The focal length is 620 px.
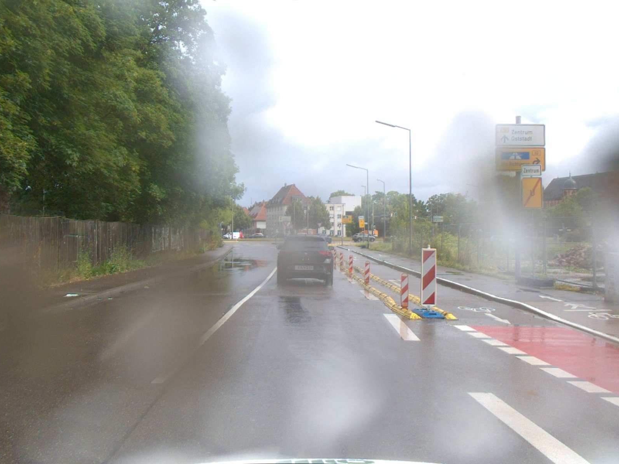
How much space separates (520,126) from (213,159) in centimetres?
1334

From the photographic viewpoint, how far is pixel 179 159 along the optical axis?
27.3 metres

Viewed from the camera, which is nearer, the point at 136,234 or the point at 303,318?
the point at 303,318

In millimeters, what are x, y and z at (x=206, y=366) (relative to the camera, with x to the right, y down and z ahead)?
(-1212, 1498, 7288)

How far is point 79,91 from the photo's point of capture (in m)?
15.2

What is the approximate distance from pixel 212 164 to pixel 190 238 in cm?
2203

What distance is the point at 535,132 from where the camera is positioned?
2028 centimetres

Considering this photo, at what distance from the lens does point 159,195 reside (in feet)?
86.3

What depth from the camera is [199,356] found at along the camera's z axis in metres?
7.82

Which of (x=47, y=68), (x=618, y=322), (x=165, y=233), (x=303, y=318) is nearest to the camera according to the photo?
(x=618, y=322)

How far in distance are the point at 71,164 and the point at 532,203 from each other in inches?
519

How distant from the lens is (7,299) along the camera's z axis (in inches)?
575

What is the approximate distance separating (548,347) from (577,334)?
1.65m

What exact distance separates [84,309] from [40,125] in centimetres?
426

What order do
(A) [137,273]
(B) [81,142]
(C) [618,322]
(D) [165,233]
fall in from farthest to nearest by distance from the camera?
(D) [165,233], (A) [137,273], (B) [81,142], (C) [618,322]

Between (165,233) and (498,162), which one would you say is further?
(165,233)

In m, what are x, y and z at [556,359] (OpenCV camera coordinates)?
(3.20, 1.58, 8.19)

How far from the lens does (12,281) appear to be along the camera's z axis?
15310mm

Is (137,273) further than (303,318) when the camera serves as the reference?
Yes

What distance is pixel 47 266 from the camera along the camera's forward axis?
62.9 feet

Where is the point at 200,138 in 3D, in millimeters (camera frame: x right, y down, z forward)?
(-4950, -4068, 28316)

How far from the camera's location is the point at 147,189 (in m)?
30.3

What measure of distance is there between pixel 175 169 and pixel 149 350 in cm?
1971
